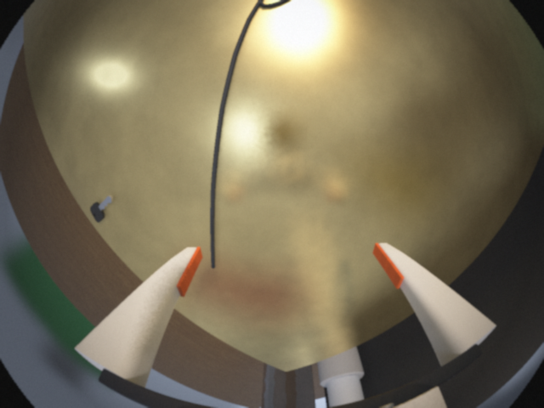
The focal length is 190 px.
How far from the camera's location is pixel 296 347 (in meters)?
0.22

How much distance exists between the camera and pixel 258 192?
0.479 ft

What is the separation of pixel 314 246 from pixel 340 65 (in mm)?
146

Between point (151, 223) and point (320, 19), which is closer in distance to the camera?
point (320, 19)

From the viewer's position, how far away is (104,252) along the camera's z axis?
51.70 inches

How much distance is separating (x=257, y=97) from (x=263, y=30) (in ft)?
0.18

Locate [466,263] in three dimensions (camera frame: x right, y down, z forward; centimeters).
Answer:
(28.5, 8.8, 17.3)

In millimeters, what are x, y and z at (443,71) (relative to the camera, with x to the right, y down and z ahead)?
(159, -123, 99)

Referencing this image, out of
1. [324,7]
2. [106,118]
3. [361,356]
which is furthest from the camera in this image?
[361,356]

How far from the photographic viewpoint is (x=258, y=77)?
11.7 centimetres

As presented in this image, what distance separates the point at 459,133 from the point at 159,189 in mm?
288

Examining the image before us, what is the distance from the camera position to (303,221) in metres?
0.15

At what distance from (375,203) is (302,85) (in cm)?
10.9

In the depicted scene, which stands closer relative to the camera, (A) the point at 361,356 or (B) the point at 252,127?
(B) the point at 252,127

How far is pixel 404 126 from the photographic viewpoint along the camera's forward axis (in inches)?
4.84

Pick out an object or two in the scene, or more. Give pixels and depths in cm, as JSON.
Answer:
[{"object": "key", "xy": [99, 207], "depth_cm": 15.2}]

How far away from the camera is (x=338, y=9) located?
0.300ft

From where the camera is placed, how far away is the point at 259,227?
6.14 inches
